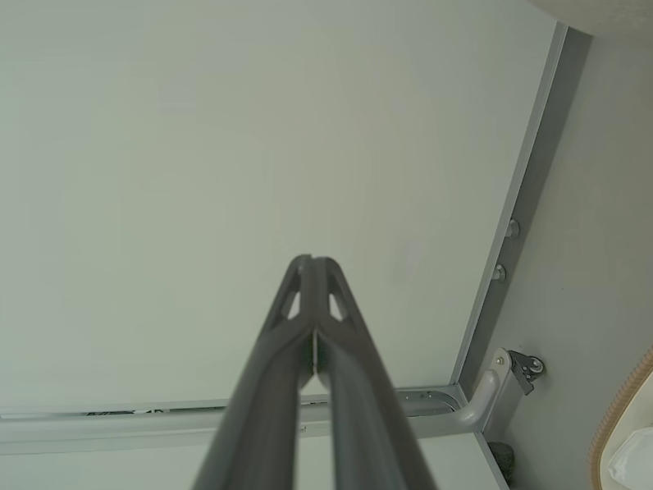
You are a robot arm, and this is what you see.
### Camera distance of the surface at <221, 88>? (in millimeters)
~563 mm

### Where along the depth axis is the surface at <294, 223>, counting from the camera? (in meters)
~0.691 m

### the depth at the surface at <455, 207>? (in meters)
~0.712 m

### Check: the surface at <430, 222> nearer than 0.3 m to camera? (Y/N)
N

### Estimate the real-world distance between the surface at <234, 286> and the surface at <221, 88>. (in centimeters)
~35.0 cm

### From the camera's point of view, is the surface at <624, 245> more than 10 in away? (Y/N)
Y

